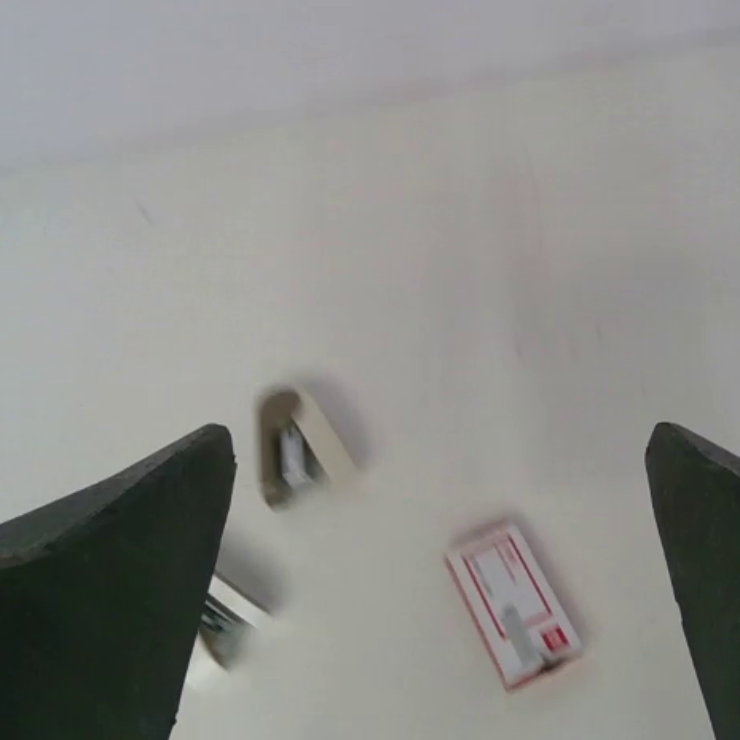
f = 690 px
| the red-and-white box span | 7.1 cm |
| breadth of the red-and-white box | 3.9 cm |
